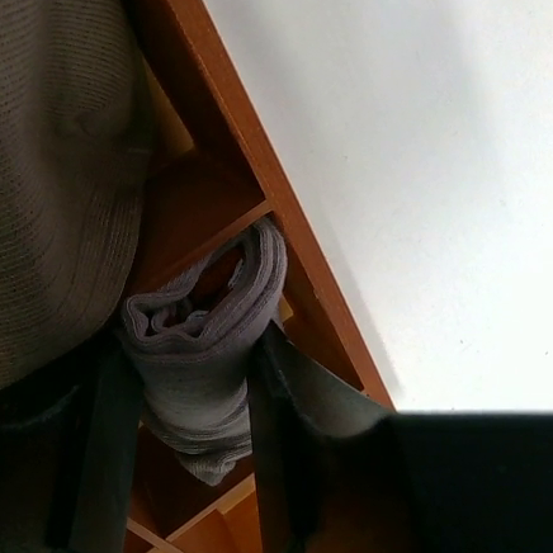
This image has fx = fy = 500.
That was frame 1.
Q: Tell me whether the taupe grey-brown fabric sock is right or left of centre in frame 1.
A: left
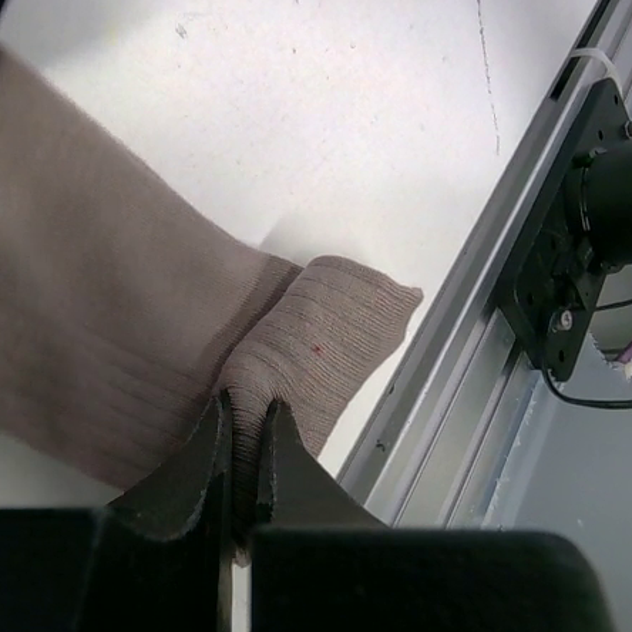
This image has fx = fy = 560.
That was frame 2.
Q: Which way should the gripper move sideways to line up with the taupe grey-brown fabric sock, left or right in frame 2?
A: left
